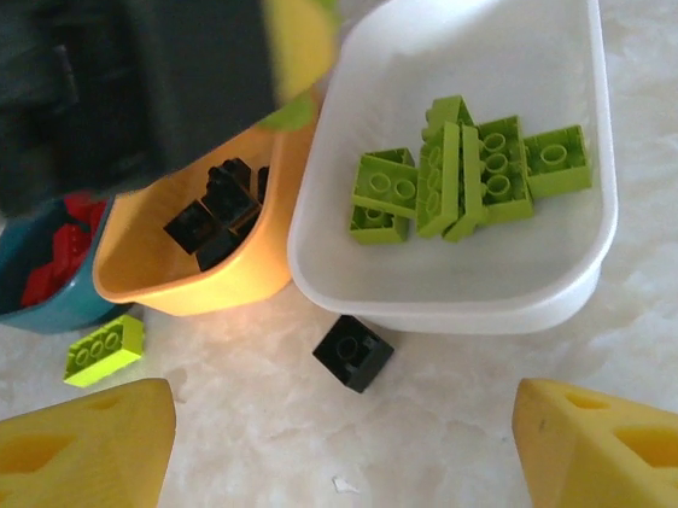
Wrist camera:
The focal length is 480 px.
If the black lego at (352, 352) stays put and the loose lime lego at (101, 349) is nudged so they separate, which way is the loose lime lego at (101, 349) nudged, left or right, as the camera sees it?
A. right
B. left

B.

Is the loose lime lego at (101, 349) inside a full-height crop that spans from the image's left edge to the gripper?
A. no
B. yes

B.

Is more or less of the orange container at (197, 278) found on the photo's right half than on its left half?
A. more
B. less

B.

